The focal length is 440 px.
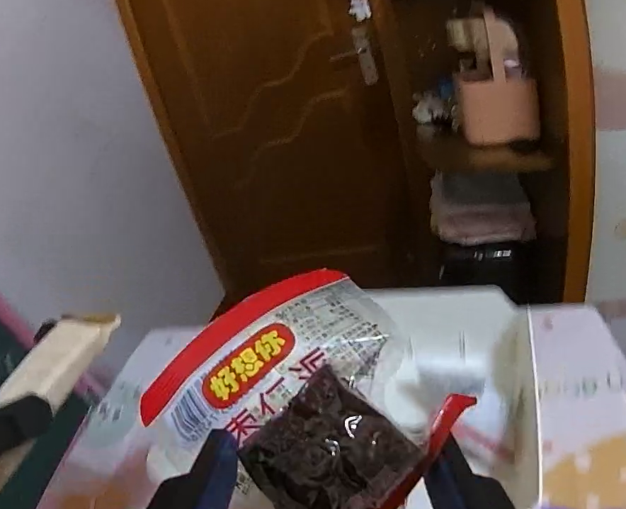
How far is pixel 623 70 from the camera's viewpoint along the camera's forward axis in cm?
60.3

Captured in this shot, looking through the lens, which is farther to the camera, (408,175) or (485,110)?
(408,175)

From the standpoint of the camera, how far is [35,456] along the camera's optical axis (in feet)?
1.929

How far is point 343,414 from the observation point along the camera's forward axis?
0.360 ft

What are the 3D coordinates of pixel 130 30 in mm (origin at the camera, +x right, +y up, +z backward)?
(-672, 859, -1365)

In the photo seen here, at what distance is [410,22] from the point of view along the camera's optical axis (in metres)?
1.194

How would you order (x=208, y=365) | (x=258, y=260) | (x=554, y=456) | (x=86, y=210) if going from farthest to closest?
(x=258, y=260) → (x=86, y=210) → (x=554, y=456) → (x=208, y=365)

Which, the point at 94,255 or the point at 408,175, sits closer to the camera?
the point at 94,255

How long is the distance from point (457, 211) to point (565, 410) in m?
0.854

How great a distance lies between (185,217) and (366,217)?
0.708m

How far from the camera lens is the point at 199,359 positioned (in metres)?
0.132

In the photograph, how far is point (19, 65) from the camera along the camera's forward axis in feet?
3.031

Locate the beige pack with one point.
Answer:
[59,362]

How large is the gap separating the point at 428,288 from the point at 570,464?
135.2 cm

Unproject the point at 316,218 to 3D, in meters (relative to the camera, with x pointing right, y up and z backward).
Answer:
(0.014, 0.137, -1.657)

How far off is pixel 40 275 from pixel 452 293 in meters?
1.023

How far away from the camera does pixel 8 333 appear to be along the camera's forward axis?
0.648 m

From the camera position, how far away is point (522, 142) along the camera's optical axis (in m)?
0.879
